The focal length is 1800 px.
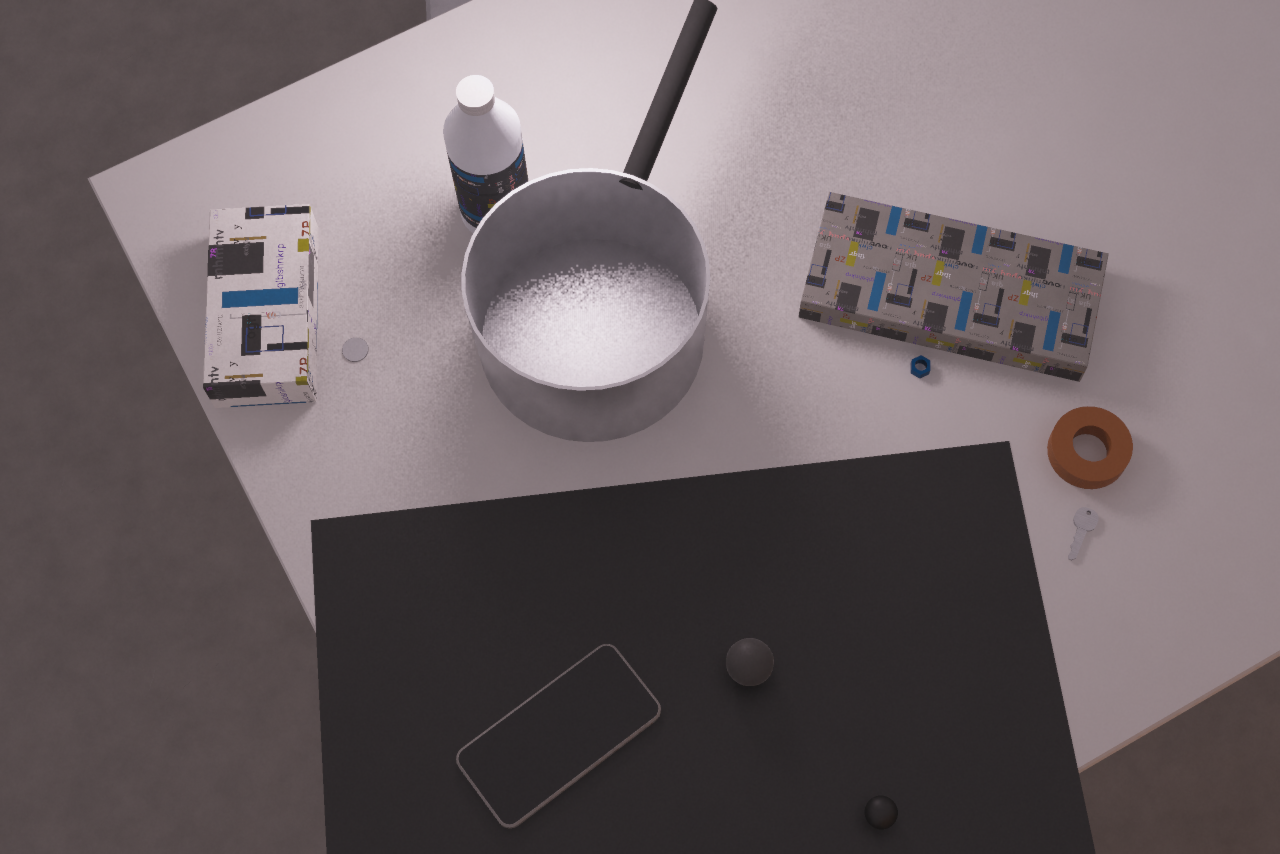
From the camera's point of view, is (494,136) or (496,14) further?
(496,14)

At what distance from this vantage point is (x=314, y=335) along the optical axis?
1.542m

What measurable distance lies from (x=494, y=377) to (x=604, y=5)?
417 millimetres

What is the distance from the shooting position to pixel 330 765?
1412 millimetres

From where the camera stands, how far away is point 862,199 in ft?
5.124

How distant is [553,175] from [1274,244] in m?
0.635

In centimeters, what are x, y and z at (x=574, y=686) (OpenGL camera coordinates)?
(-5.2, -20.5, -142.5)

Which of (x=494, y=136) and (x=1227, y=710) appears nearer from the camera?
(x=494, y=136)

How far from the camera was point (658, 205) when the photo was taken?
1493 millimetres

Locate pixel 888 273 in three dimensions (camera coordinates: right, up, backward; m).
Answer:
(0.212, 0.131, -1.534)

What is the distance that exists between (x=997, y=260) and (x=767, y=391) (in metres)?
0.227

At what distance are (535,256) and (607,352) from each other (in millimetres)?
113

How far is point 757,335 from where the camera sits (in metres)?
1.549

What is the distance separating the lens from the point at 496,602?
1.461 metres

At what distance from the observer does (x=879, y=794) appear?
139.7 cm

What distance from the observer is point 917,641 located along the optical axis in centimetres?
144.3

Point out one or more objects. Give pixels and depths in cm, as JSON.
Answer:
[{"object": "bottle", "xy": [483, 149], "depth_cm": 146.0}, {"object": "coin", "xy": [355, 349], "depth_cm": 154.8}]

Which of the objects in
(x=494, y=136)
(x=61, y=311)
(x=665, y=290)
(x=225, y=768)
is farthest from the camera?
(x=61, y=311)
